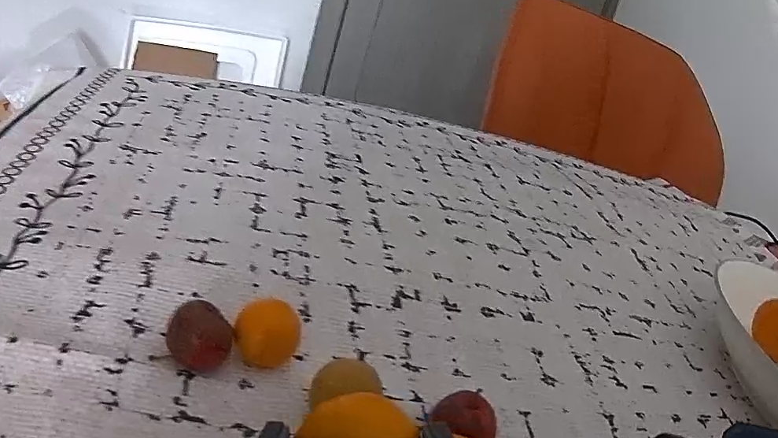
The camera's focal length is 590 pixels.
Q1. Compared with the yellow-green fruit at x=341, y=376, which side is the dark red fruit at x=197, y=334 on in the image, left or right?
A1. left

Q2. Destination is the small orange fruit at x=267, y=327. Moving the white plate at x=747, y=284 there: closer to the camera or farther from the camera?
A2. closer

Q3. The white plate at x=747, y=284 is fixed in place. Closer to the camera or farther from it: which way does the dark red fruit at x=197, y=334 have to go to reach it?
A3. farther

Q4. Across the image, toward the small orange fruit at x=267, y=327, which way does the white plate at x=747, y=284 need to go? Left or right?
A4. left

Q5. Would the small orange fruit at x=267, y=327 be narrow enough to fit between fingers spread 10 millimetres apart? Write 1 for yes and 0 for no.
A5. 0

